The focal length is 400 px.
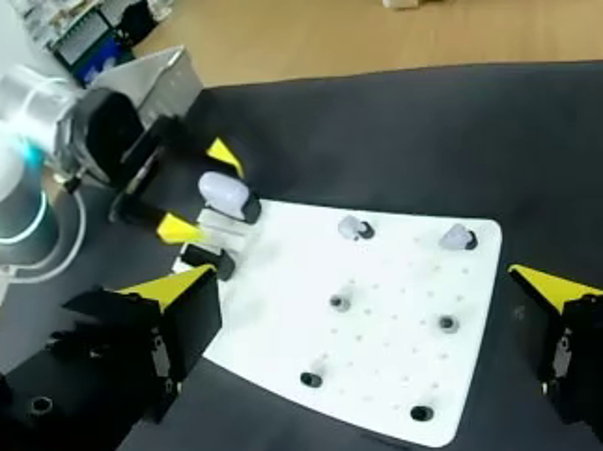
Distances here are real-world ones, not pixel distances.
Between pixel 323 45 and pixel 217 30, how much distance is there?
1.35 meters

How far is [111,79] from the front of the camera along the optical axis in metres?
0.73

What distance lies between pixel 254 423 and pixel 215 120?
0.40 metres

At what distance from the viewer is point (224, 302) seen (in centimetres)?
34.7

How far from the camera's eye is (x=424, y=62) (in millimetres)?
1475

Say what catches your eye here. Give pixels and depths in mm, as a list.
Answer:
- case (224, 196): 351 mm
- board (361, 345): 265 mm

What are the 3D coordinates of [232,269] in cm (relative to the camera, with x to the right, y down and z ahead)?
(-6.2, 4.0, 35.1)

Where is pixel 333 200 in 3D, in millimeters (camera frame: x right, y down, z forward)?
(28, -22, 352)

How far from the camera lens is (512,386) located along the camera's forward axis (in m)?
0.20

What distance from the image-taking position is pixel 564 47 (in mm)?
1132

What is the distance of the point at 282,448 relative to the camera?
10.24 inches

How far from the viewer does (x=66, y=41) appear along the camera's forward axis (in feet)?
11.71

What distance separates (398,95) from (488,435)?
32.0 centimetres

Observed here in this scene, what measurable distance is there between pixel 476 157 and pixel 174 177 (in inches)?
14.88

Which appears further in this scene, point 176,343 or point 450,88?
point 450,88

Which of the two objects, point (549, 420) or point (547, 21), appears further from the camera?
point (547, 21)

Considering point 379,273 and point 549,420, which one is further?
point 379,273

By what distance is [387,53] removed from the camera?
1.63m
